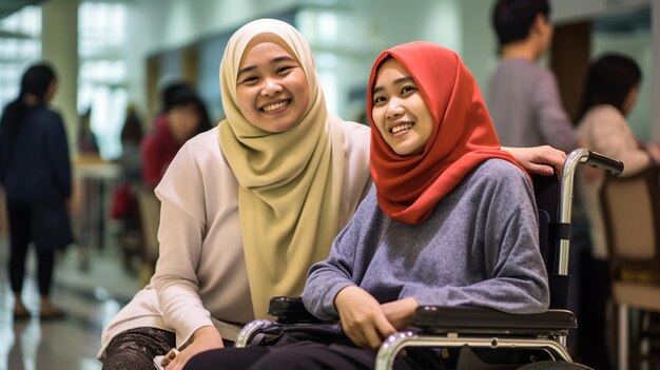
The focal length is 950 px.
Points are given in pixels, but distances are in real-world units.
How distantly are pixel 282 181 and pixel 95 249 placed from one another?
23.9 feet

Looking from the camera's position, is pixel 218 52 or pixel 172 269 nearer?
pixel 172 269

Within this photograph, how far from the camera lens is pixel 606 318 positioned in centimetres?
477

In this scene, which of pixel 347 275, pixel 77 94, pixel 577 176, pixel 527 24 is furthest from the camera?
pixel 77 94

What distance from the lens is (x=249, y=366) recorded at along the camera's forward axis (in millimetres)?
1783

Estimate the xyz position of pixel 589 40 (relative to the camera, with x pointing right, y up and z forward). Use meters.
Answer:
(1.59, 0.89, 5.86)

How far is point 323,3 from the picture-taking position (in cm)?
765

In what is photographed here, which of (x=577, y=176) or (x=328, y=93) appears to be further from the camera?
(x=328, y=93)

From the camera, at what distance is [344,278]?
1.89 meters

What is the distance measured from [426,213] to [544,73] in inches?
81.8

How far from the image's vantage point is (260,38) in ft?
7.39

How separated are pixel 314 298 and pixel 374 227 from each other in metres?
0.22

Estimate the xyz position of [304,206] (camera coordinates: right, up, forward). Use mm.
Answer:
(-60, -49, 2213)

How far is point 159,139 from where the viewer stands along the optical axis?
5723 millimetres

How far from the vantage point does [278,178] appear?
2.20 metres

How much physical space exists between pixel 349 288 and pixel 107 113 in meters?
8.77

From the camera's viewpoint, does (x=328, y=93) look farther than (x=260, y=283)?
Yes

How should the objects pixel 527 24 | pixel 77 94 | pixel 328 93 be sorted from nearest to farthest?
pixel 527 24, pixel 328 93, pixel 77 94

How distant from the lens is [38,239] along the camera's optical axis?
600 centimetres

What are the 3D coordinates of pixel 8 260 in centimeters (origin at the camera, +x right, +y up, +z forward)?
(-211, -50, 629)

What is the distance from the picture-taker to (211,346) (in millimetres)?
2016

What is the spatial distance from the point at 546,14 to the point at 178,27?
6830mm

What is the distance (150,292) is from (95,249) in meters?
7.01
